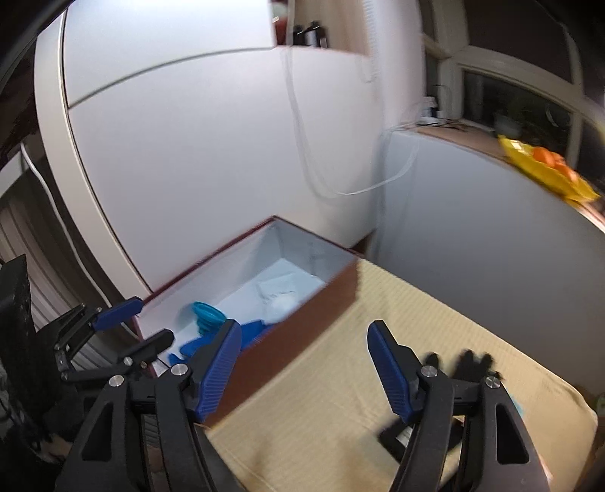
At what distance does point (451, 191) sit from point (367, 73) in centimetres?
33.7

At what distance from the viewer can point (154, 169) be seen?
0.230 meters

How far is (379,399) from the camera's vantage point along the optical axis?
248 mm

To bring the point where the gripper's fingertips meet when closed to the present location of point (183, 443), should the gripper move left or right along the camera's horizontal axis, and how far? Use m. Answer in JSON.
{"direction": "left", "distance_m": 0.033}

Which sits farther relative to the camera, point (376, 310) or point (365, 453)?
point (376, 310)

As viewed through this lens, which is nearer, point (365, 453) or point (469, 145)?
point (365, 453)

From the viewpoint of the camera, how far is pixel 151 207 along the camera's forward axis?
0.820 ft

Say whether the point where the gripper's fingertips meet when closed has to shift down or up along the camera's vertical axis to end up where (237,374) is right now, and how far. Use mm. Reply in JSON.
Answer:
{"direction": "down", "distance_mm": 82}

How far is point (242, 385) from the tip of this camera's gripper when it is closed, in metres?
0.166

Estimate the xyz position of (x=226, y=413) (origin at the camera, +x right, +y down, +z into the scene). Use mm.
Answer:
(-98, 192, 239)

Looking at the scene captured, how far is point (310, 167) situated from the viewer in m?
0.409

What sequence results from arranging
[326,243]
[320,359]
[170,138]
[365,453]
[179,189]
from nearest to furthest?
[365,453] < [170,138] < [179,189] < [320,359] < [326,243]

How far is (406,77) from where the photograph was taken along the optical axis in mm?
461

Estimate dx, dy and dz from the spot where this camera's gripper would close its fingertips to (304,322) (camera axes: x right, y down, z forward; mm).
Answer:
(-1, 36, 142)

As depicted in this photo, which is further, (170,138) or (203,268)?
(203,268)

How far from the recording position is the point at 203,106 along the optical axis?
0.756 ft

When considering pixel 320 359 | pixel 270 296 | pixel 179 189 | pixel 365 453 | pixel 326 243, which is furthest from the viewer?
pixel 270 296

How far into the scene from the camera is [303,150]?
0.380 meters

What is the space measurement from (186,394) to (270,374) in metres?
0.231

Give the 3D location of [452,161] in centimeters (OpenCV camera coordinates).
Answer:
(34.0, -23.1, 41.9)

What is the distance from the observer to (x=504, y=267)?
0.424 m

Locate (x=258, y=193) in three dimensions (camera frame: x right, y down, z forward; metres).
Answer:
(-0.074, -0.110, 0.361)

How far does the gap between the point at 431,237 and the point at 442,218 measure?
2.85 inches

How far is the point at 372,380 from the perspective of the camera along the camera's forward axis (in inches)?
10.58

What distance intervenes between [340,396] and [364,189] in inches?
19.08

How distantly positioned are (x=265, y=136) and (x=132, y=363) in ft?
1.097

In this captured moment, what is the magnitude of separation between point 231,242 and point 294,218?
138mm
